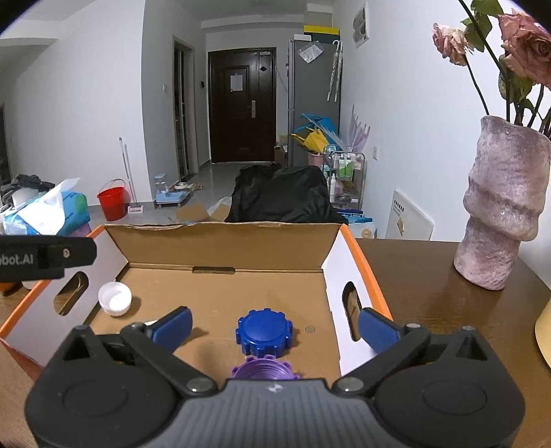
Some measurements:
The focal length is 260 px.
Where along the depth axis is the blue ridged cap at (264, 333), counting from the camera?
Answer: Around 21.8 cm
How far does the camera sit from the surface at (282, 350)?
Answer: Around 21.5 cm
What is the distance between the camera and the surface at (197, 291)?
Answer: Around 29.7 cm
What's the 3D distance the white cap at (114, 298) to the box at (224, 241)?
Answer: Around 15.2 cm
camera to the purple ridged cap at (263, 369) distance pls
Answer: Around 18.4 cm
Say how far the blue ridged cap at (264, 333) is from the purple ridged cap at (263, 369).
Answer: Around 3.9 cm
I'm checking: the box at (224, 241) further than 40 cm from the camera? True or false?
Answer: False
